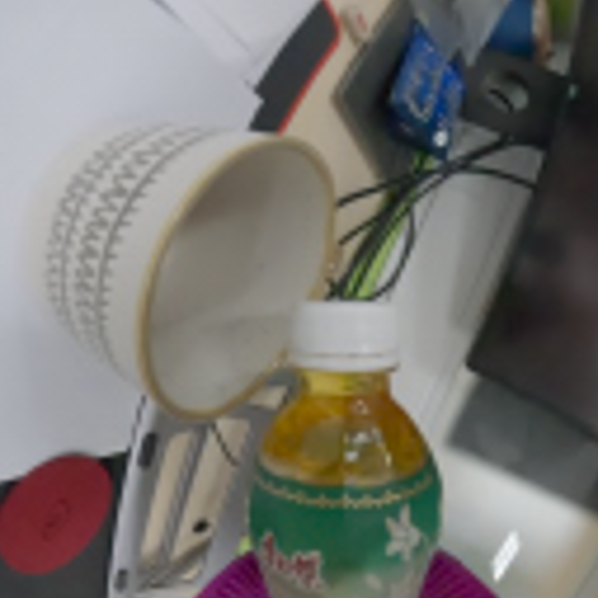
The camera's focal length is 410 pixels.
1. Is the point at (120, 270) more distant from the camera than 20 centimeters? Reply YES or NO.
NO.
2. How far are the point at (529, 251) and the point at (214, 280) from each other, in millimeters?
Close to 267 millimeters.
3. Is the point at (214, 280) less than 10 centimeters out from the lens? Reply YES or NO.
NO.
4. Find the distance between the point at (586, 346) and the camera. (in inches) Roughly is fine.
Somewhere near 11 inches.
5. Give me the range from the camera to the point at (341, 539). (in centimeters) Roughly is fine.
Estimated at 8 centimeters.
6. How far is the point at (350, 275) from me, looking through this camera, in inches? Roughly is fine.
16 inches, roughly.
